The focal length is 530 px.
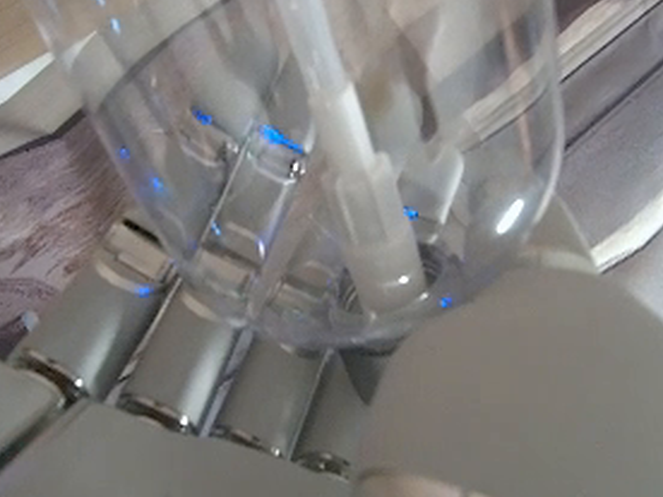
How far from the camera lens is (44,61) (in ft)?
1.44

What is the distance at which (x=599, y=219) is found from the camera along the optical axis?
52.0cm

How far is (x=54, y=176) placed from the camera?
435mm

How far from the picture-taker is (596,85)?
54.1 cm

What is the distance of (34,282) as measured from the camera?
38.3 cm

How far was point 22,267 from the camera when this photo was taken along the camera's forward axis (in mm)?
379

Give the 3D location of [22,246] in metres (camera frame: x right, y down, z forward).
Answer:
(-0.226, 0.000, 0.385)

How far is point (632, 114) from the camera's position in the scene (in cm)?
54.7

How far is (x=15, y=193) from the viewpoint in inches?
15.52

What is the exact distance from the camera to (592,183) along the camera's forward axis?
0.52 metres
